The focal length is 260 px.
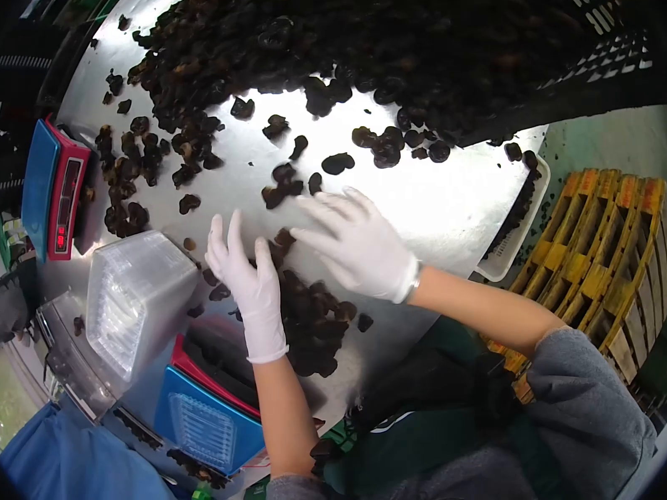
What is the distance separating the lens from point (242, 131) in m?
0.344

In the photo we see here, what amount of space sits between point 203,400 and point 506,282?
1530 millimetres

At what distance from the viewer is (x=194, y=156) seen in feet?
1.107

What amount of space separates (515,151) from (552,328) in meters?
0.276

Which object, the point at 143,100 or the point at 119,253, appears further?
the point at 143,100

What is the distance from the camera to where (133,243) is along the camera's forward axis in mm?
296

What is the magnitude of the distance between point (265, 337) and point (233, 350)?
0.579 feet

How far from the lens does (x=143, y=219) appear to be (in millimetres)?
378

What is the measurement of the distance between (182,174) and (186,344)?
0.312m

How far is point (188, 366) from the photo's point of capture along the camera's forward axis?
1.181 ft

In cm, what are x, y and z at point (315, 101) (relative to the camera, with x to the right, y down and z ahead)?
(-2.4, -20.4, 31.1)

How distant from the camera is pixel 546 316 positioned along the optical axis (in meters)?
0.237

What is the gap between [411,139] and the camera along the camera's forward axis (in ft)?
1.097

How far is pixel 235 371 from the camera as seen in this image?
0.406m

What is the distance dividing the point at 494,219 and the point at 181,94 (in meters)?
0.543

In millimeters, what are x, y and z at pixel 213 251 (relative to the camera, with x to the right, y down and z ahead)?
(-158, 2, 316)

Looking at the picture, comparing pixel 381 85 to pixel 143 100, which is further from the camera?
pixel 143 100

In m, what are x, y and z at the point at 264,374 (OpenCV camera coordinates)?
(-0.090, 0.161, 0.298)

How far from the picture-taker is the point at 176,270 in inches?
13.33

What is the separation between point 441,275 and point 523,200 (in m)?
0.915
